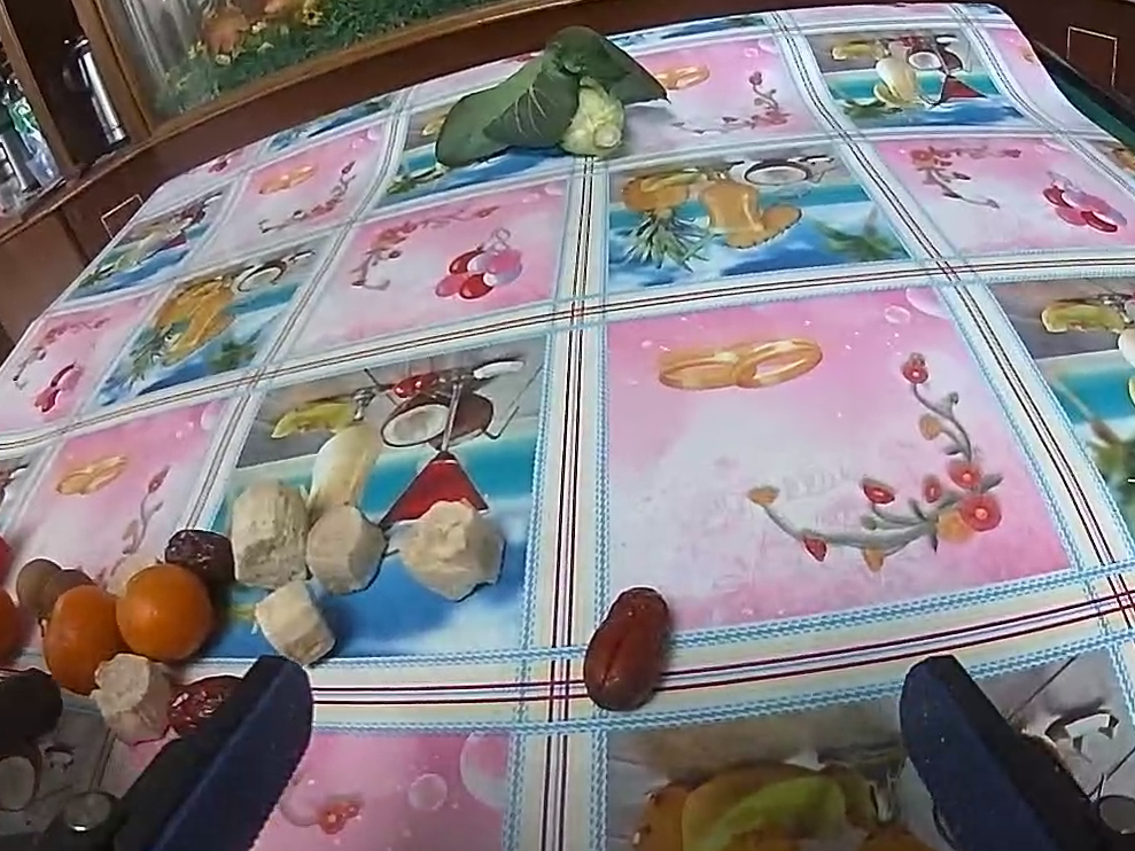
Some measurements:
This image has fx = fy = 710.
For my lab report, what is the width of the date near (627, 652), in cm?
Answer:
1.7 cm
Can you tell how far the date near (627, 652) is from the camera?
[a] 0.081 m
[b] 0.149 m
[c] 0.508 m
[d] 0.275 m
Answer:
[b]
